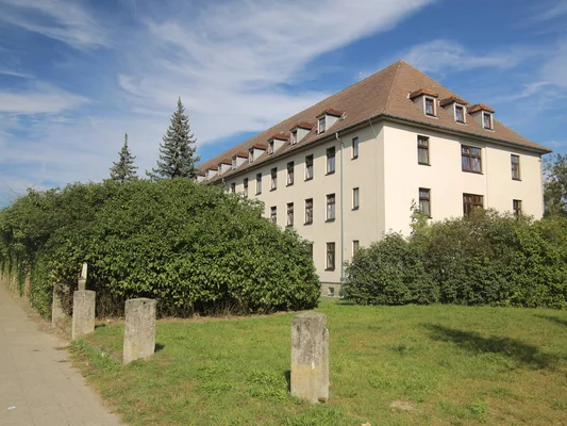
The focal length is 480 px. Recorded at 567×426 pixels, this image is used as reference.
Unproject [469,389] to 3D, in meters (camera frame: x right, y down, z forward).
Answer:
(2.20, 2.08, 5.74)

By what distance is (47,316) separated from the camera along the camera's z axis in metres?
13.9

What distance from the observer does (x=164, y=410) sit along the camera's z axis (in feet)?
17.1

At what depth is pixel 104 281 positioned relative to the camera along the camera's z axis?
42.4 ft

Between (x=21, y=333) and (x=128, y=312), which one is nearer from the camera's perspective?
(x=128, y=312)

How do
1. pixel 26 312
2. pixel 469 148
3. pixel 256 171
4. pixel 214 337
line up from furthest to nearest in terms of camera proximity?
1. pixel 256 171
2. pixel 469 148
3. pixel 26 312
4. pixel 214 337

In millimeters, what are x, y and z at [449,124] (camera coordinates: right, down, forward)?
(9335, -4998, 27281)

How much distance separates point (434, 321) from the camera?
1183 centimetres

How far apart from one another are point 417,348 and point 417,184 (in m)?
18.5

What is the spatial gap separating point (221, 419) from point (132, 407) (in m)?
1.27

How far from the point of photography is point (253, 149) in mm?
38992

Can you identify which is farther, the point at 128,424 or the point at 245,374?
the point at 245,374

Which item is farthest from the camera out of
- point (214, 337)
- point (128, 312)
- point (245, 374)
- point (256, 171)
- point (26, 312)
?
point (256, 171)

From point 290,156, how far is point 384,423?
1127 inches

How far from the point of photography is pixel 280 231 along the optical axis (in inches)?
582

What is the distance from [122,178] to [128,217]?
31714 mm

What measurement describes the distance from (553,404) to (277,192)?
29.6 metres

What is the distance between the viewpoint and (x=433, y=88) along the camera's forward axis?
3056cm

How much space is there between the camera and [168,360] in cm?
755

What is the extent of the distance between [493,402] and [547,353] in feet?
10.0

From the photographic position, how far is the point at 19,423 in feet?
16.9

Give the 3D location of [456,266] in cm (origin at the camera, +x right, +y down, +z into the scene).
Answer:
(622, 193, 1740)

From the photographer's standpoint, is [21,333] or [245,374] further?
[21,333]
